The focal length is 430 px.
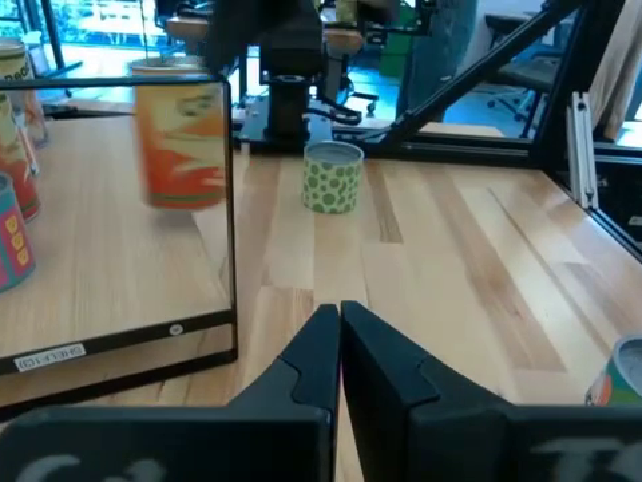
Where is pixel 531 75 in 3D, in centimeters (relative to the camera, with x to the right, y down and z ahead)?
(102.8, -80.9, 217.7)

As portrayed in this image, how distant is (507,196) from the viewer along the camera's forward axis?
0.538 m

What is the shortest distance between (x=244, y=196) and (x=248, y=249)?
0.341ft

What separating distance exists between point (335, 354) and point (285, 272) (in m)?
0.297

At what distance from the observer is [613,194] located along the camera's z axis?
0.628 metres

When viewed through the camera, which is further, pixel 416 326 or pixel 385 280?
pixel 385 280

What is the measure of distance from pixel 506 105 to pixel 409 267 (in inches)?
145.13

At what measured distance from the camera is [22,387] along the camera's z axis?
24.7 cm

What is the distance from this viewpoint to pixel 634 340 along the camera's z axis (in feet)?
0.841

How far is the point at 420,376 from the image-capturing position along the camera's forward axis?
0.068m

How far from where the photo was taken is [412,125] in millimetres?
583

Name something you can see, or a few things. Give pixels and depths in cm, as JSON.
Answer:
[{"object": "green-dotted can", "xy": [333, 178], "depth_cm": 44.3}]

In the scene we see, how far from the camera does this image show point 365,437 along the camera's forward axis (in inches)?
3.22

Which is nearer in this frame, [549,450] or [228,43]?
[549,450]

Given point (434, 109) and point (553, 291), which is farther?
point (434, 109)

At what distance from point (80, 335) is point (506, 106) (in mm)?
3929

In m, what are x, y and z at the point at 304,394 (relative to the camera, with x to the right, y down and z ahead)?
(-0.002, 0.022, 0.061)

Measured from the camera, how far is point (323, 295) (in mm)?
351
